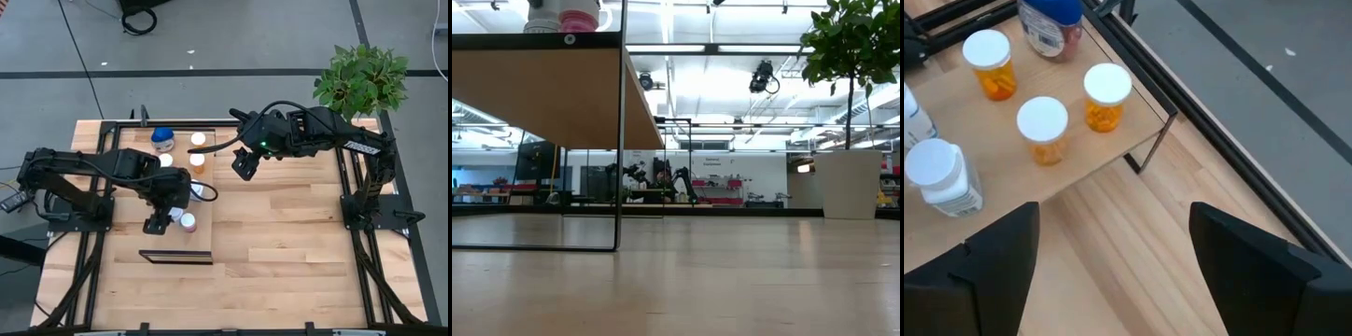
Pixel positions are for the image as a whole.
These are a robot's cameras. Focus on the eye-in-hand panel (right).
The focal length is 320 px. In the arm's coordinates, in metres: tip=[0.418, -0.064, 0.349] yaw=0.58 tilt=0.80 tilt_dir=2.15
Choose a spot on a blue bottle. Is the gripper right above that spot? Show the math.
Blue bottle: at (1048, 13)
Spot straight below the gripper: (1094, 285)
Offset right in the image ≈ -0.050 m
Offset up in the image ≈ 0.238 m
Image right, in the arm's axes = (cos(yaw), sin(yaw)) = (cos(0.58), sin(0.58)) = (0.836, 0.548)
Image up, in the arm's axes = (-sin(yaw), cos(yaw)) = (-0.548, 0.836)
Move = offset right * image right + offset up * image up = -0.050 * (0.836, 0.548) + 0.238 * (-0.548, 0.836) = (-0.172, 0.172) m
Goal = tip + move = (0.418, -0.064) + (-0.172, 0.172) = (0.246, 0.108) m
Distance to move = sqrt((-0.172)^2 + 0.172^2) = 0.243 m
Lined up (within 0.02 m)? 0.243 >= 0.02, so no
